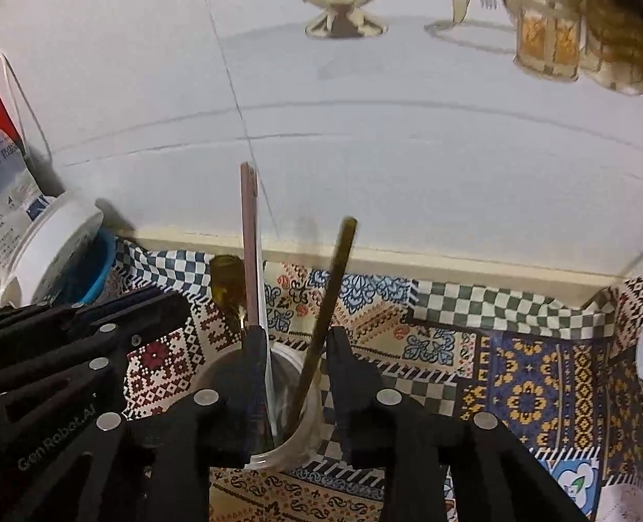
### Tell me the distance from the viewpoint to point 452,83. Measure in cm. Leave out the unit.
18.6

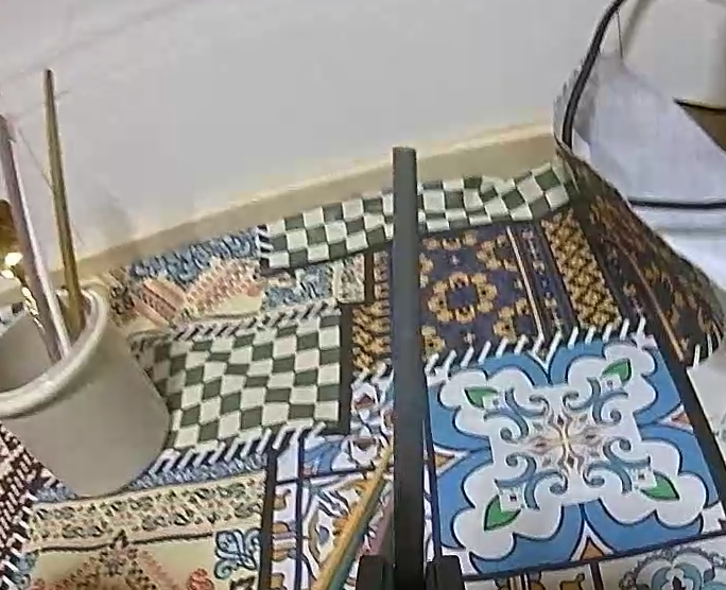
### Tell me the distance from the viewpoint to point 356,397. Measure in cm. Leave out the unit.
36.2

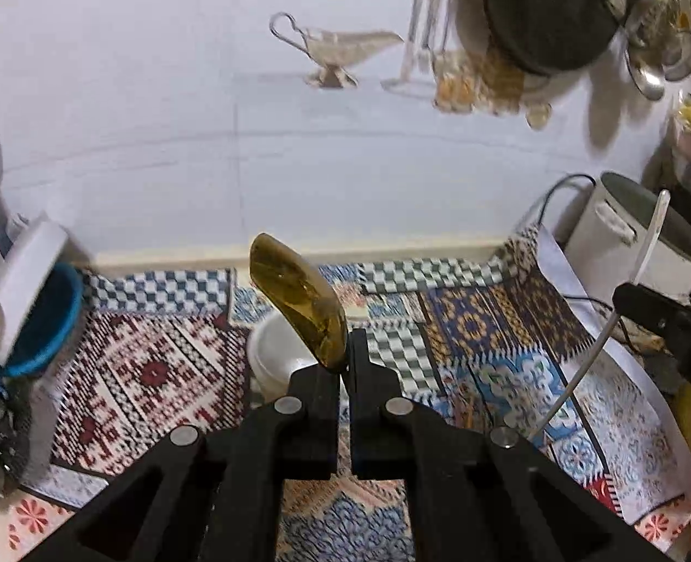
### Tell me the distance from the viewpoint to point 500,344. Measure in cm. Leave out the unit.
40.8

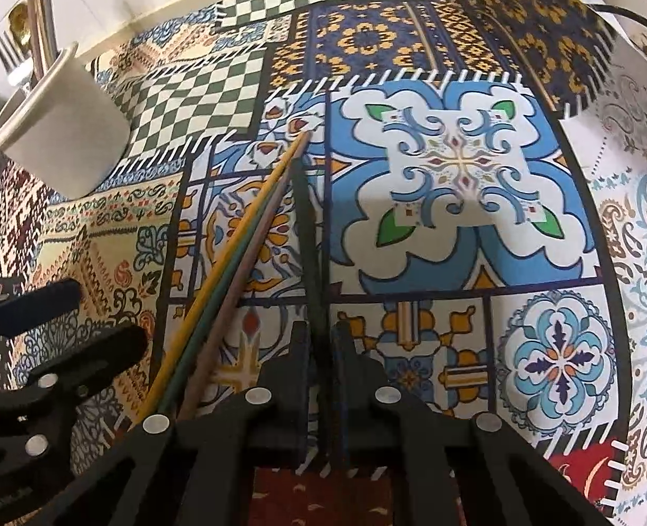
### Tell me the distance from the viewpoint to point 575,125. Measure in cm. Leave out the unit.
13.6

